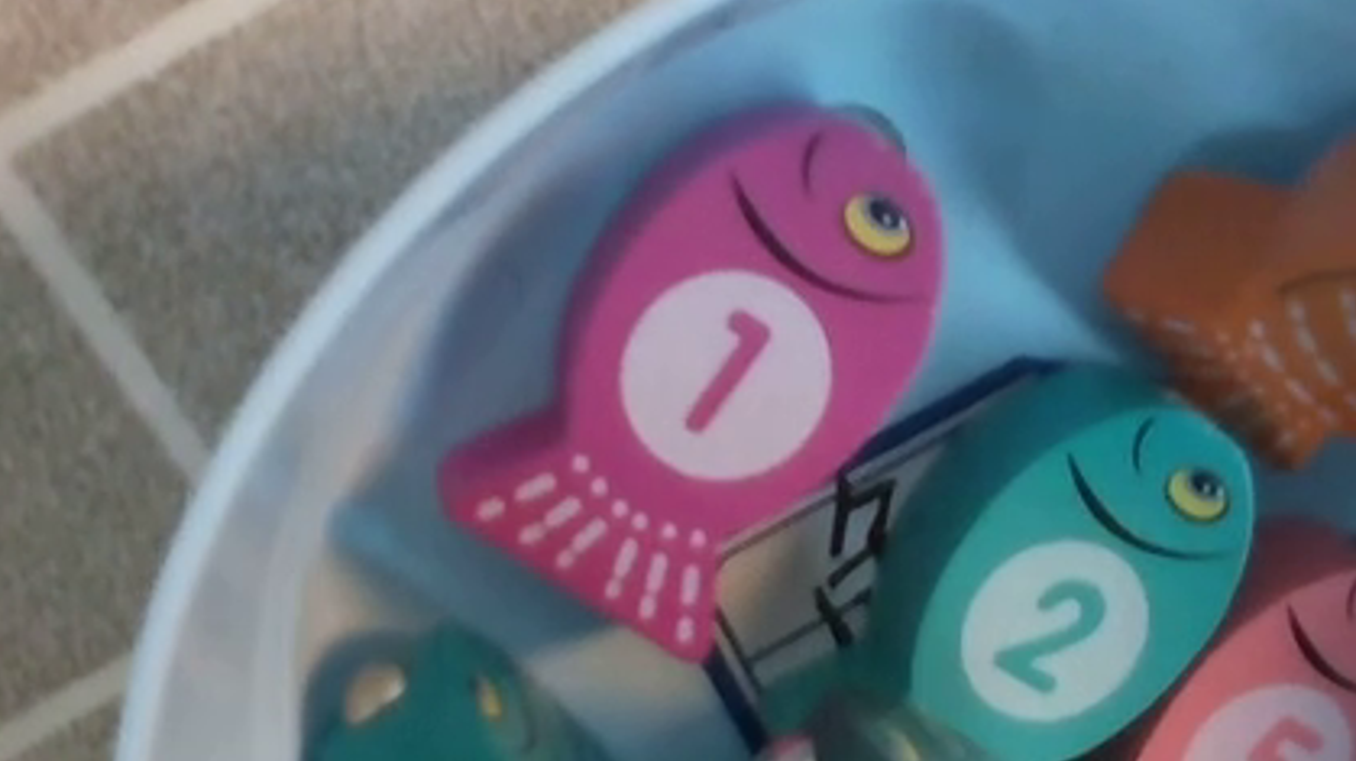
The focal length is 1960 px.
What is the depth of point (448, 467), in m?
0.143
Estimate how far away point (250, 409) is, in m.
0.098
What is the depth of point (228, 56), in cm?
13.8
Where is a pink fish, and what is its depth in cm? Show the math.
Position in the image: (752, 312)
Edge pixels: (563, 585), (879, 134)
Size in pixels = √((879 − 563)² + (585 − 134)²) = 551 px
Real size ≈ 3.8 cm
Distance from the camera = focal length × real size / size in pixels = 1960 × 3.8 / 551 = 13.5 cm
